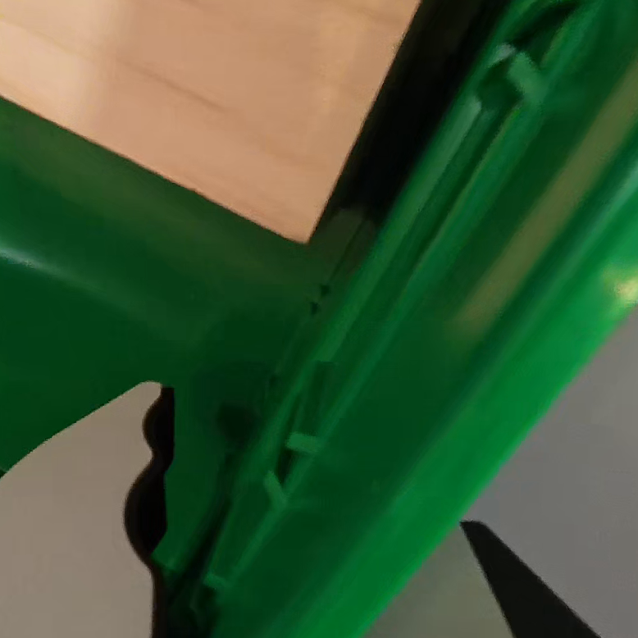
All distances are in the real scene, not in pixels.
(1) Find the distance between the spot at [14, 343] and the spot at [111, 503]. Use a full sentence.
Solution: The distance of the spot at [14, 343] from the spot at [111, 503] is about 8.5 cm.
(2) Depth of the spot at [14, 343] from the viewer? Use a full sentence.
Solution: The distance from the camera to the spot at [14, 343] is 15.8 cm.
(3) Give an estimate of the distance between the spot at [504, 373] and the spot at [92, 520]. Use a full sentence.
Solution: In the real scene, the spot at [504, 373] and the spot at [92, 520] are separated by 6.3 cm, point to point.
